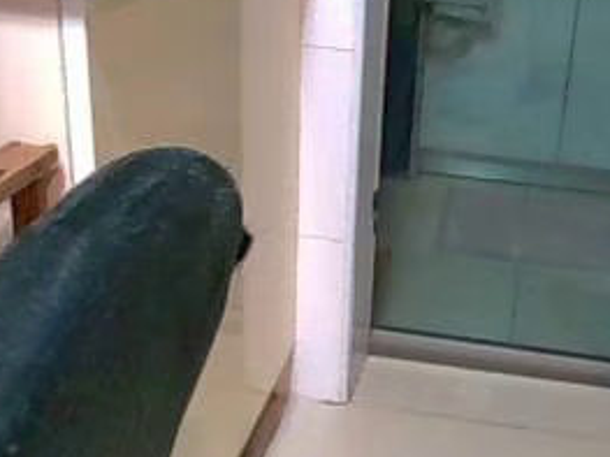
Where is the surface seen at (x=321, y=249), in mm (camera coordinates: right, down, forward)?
(23, 25, 1212)

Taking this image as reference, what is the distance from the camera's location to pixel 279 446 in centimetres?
123.8

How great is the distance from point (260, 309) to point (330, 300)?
156mm

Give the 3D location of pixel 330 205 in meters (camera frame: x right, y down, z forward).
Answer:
(0.033, -0.030, 1.187)

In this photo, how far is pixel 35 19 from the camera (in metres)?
0.656

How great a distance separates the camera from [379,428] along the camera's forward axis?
127.3 centimetres

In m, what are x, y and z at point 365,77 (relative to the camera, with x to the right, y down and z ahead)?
(0.073, -0.184, 1.140)

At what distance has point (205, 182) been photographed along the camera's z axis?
9.4 cm

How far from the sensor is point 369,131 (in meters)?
1.206

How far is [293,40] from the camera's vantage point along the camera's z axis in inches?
42.52

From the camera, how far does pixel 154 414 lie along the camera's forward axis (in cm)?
8.2

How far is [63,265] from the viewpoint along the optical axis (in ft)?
0.247

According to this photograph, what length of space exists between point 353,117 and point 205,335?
3.469 feet

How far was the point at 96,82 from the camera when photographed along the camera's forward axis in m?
0.675

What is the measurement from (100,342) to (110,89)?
0.644 m
